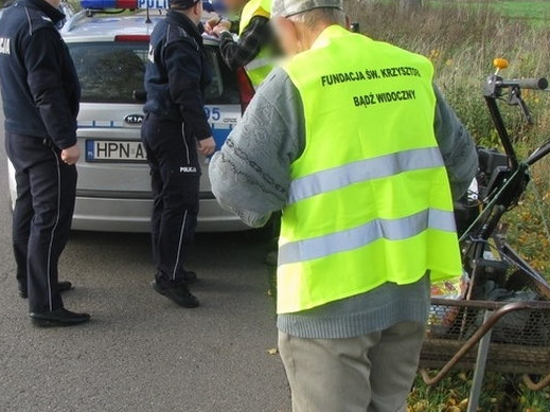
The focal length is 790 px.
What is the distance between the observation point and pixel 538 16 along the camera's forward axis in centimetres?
1495

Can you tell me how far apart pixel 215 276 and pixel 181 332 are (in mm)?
971

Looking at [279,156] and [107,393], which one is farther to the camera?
[107,393]

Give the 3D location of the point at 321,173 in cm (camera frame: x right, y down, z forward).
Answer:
(14, -10, 234)

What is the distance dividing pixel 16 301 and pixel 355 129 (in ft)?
11.3

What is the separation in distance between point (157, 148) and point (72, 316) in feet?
3.76

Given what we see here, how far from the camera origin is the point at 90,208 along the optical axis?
533cm

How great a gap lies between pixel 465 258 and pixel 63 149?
7.34ft

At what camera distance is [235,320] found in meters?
4.90

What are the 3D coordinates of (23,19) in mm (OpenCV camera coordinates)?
(-1397, -1039, 4322)

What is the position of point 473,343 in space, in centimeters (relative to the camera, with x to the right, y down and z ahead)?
(80, 56, 327)

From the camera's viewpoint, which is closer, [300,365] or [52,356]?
[300,365]

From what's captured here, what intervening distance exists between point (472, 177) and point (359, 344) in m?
0.81

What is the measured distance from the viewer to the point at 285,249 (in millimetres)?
2462

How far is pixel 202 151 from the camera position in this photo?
485cm

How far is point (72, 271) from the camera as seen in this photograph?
5601 mm

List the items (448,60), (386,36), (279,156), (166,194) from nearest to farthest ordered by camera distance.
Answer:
1. (279,156)
2. (166,194)
3. (448,60)
4. (386,36)

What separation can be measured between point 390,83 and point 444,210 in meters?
0.46

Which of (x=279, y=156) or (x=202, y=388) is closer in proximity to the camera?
(x=279, y=156)

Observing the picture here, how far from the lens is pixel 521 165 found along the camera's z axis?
3633 mm

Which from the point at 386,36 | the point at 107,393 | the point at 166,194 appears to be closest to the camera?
the point at 107,393

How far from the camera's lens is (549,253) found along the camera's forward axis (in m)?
5.82

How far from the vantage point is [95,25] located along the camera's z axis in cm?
597
